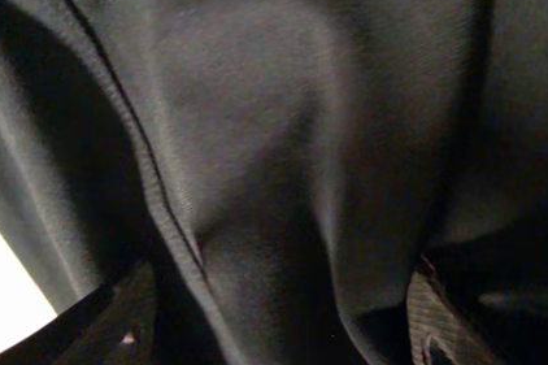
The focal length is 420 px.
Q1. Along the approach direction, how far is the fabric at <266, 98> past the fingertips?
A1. Close to 1.6 cm.

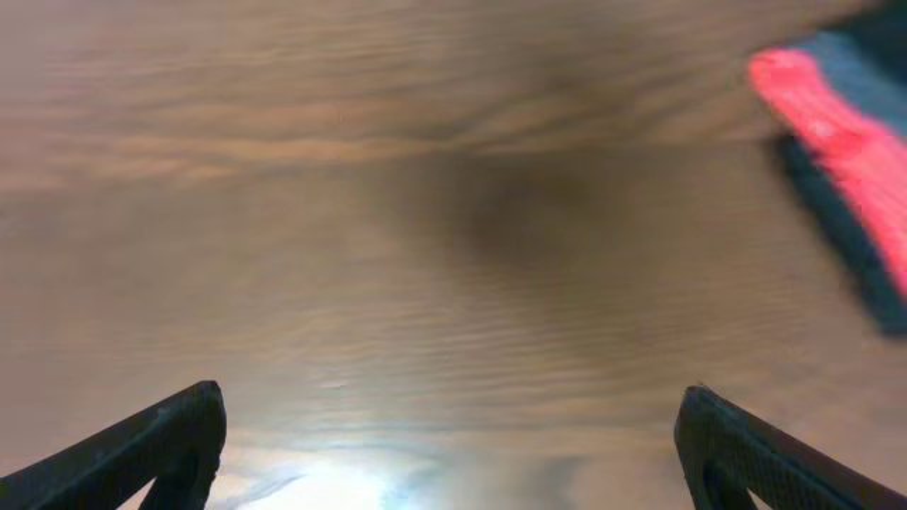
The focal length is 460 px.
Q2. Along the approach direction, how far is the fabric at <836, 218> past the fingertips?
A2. Close to 19.4 cm.

